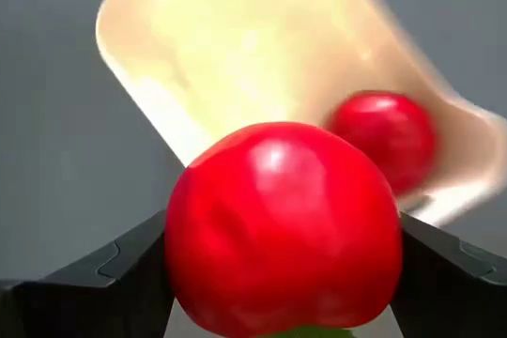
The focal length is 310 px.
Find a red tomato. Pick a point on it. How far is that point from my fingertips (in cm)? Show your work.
Where the fingertips would meet: at (285, 221), depth ~ 10.9 cm
Red tomato: at (284, 252), depth ~ 6.5 cm
Forward = object depth - fingertip depth = 6.5 - 10.9 = -4.4 cm
Right of the fingertips ~ -0.4 cm
Down from the fingertips ~ -0.1 cm
Distance = sqrt(forward**2 + right**2 + down**2) = sqrt((-4.4)**2 + (-0.4)**2 + (-0.1)**2) = 4.4 cm
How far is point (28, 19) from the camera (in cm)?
25.9
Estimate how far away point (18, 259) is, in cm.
29.3
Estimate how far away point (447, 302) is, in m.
0.067
